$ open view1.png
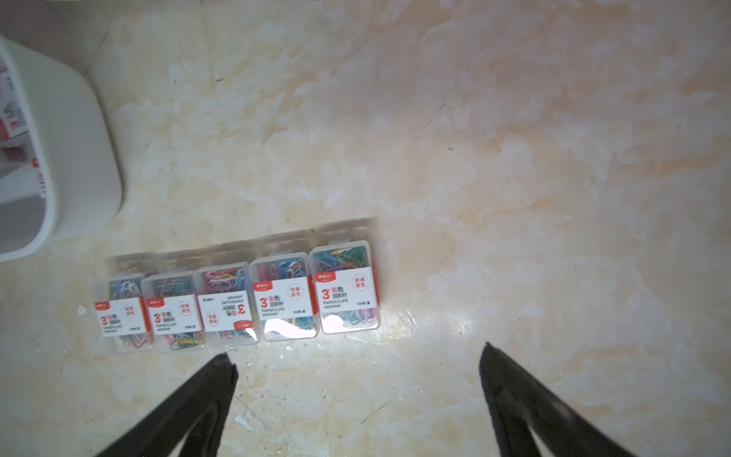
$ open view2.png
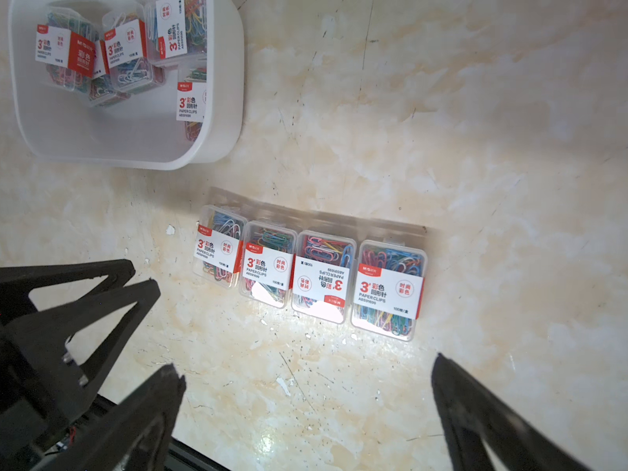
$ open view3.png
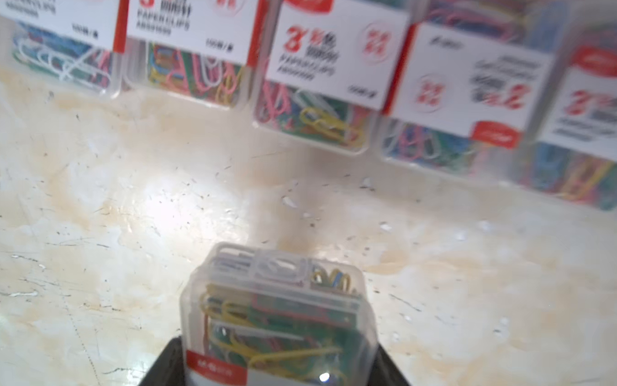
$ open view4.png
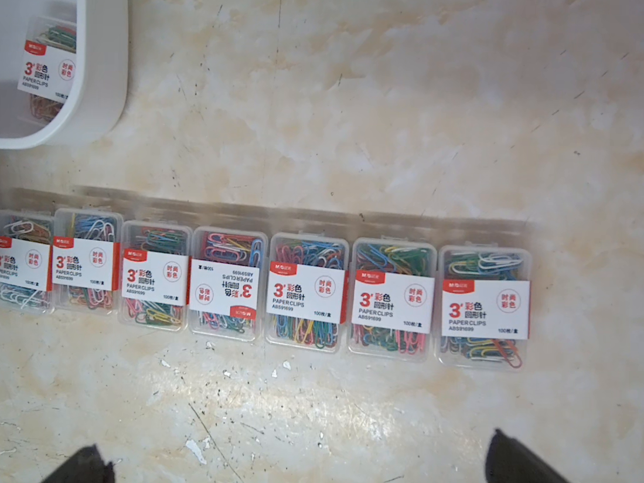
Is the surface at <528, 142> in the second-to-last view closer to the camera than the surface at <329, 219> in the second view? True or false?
true
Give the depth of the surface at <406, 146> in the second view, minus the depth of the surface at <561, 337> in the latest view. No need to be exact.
-2 inches
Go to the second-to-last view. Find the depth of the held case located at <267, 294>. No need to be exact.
3 inches
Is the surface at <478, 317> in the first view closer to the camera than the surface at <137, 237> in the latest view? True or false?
true
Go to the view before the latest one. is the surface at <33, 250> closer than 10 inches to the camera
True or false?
true
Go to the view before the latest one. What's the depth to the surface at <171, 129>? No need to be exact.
6 inches
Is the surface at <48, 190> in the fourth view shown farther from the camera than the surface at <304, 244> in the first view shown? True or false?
true
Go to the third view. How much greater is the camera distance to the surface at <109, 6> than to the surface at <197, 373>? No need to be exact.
1 inch
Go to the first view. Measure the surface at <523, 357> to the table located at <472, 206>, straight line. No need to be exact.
5 inches
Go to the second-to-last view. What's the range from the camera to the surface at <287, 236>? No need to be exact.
6 inches
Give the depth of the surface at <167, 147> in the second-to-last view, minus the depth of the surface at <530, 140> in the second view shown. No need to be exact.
-2 inches
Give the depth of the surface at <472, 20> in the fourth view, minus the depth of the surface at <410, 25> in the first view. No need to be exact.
2 inches
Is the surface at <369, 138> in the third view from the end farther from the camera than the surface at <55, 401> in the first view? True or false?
false
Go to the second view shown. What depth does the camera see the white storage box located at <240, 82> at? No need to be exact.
9 inches
